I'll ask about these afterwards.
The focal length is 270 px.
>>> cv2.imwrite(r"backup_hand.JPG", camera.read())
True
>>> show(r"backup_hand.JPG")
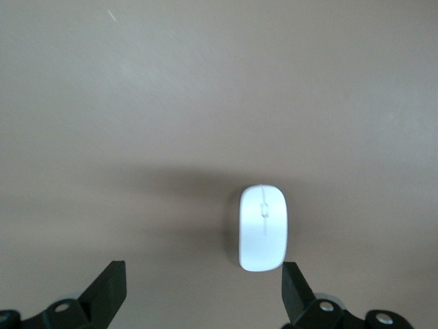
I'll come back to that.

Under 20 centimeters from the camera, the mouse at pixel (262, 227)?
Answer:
nope
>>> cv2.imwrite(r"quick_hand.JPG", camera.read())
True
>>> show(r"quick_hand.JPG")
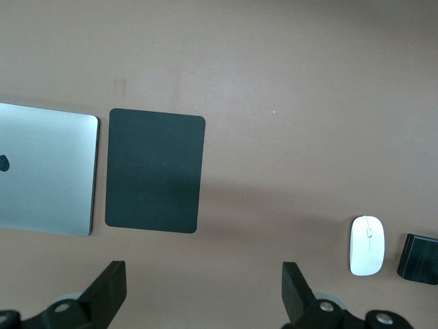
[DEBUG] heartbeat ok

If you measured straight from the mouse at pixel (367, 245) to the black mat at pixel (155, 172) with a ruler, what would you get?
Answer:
39.5 centimeters
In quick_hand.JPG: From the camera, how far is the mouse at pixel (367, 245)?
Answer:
46.6 centimeters
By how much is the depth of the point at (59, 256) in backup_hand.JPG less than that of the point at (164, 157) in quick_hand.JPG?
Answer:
14.6 centimeters
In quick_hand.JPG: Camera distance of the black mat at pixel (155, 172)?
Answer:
45.9 centimeters
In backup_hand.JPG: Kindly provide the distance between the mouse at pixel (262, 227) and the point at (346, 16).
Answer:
26.9 centimeters
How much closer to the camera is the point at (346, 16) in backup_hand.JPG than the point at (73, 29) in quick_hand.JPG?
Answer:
11.8 centimeters
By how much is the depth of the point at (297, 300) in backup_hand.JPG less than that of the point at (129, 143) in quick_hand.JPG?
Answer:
33.7 centimeters
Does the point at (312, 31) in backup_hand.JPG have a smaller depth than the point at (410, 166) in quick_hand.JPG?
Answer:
yep
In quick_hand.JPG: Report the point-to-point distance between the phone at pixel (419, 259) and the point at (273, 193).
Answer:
29.6 centimeters
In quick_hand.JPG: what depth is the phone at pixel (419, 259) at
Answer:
48.2 centimeters
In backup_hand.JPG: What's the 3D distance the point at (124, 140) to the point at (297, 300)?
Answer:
25.0 centimeters
